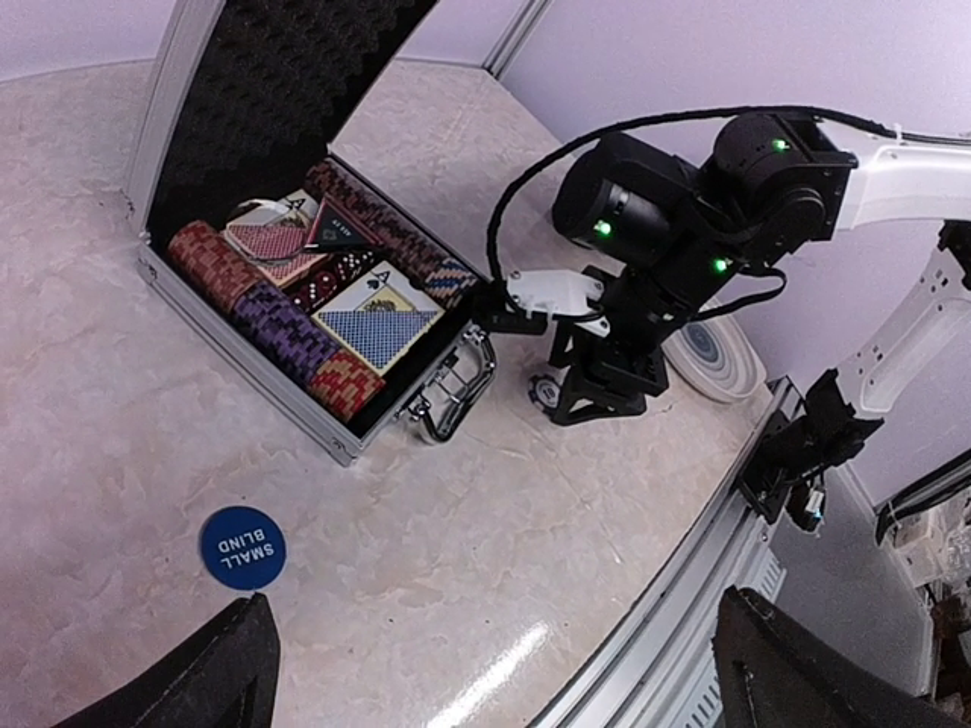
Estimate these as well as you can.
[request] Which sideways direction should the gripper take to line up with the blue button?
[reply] Left.
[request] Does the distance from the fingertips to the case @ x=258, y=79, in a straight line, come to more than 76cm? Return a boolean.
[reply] False
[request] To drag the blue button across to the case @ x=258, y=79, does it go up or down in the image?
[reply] Up.
